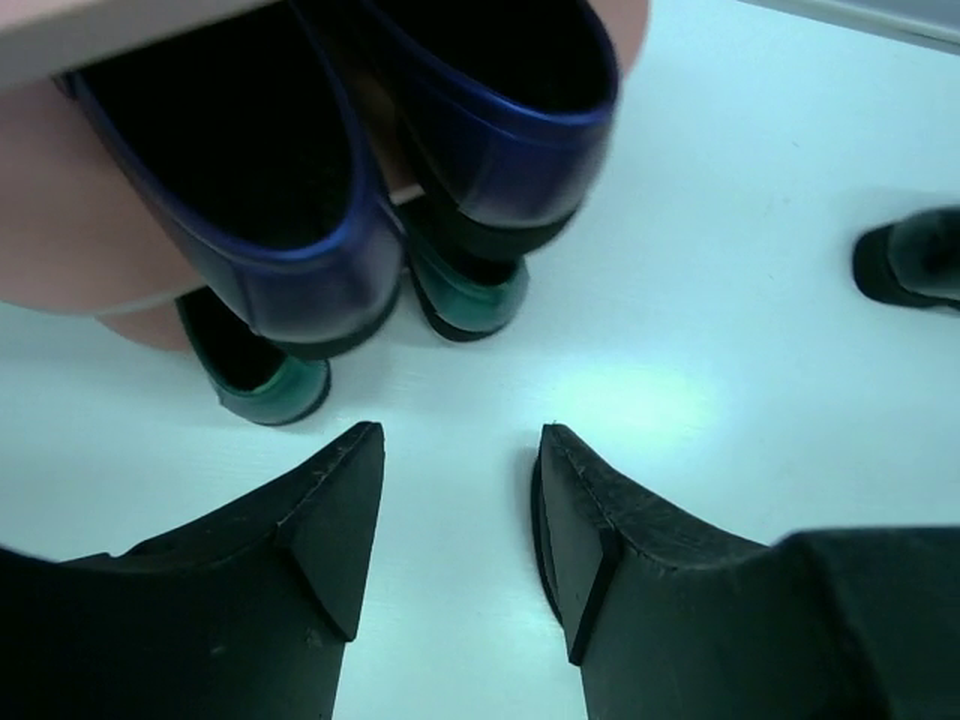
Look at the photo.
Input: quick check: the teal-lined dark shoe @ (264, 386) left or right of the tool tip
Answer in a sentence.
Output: To bring the tool in line with the teal-lined dark shoe @ (264, 386), nudge it left.
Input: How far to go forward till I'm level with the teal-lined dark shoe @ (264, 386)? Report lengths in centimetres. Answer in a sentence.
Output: The fingertips would draw even with the teal-lined dark shoe @ (264, 386) after a forward move of 12.1 centimetres.
